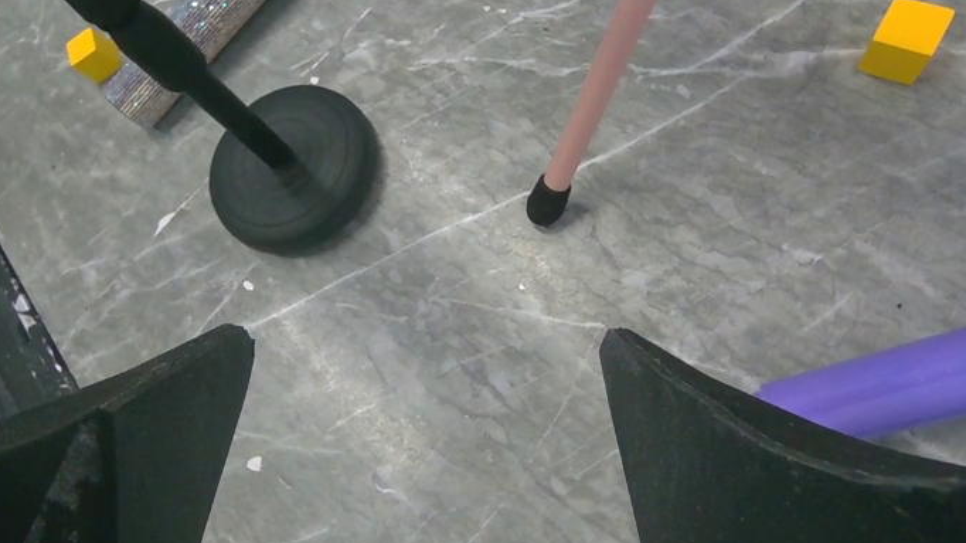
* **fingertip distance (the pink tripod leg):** 180 millimeters.
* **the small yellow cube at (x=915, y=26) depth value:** 276 millimeters.
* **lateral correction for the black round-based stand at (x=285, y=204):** Left.
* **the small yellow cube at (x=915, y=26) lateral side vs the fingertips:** Right.
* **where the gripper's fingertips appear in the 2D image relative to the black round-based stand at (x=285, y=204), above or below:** Below.
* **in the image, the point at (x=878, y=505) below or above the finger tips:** Below.
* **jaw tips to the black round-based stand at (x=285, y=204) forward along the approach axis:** 182 millimeters.
